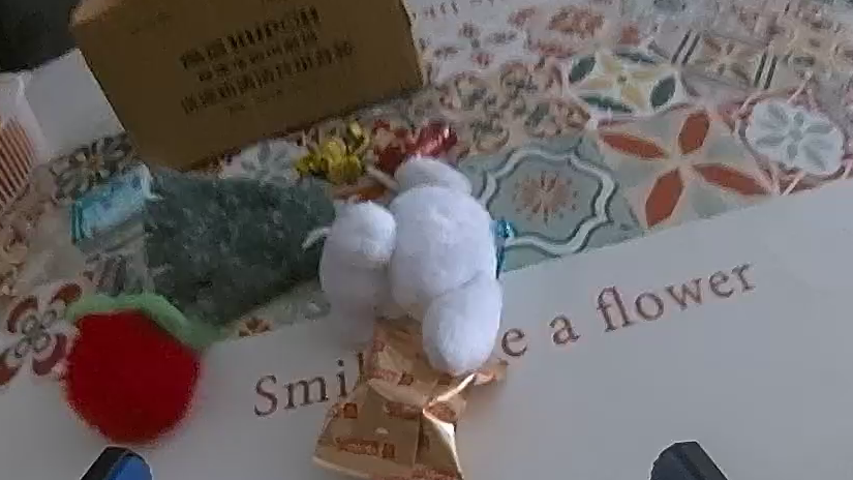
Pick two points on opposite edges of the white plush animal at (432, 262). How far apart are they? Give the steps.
Physical size: about 8.5 cm
Edge pixels: (334, 223), (500, 289)
Apparent size = sqrt((500 - 334)^2 + (289 - 223)^2) = 179 px
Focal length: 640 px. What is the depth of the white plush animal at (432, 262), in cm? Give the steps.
Distance = focal length * physical size / apparent size = 640 * 8.5 / 179 = 30.4 cm
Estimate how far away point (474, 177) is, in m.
0.400
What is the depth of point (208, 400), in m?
0.336
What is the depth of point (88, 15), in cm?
41.5
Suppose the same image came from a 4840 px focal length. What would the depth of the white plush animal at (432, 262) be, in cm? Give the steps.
Distance = focal length * physical size / apparent size = 4840 * 8.5 / 179 = 229.8 cm
